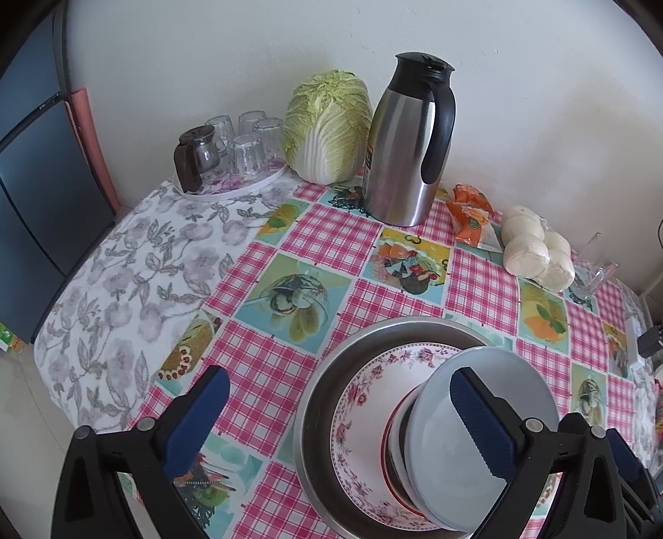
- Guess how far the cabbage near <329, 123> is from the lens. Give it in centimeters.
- 36.2 cm.
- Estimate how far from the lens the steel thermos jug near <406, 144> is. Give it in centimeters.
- 32.7 cm.
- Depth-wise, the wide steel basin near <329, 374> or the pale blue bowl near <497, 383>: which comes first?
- The pale blue bowl.
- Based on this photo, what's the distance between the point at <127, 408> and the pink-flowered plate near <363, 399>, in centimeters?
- 29.1 cm.
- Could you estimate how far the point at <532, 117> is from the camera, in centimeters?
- 33.8 cm.
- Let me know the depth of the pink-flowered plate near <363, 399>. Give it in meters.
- 0.223 m.
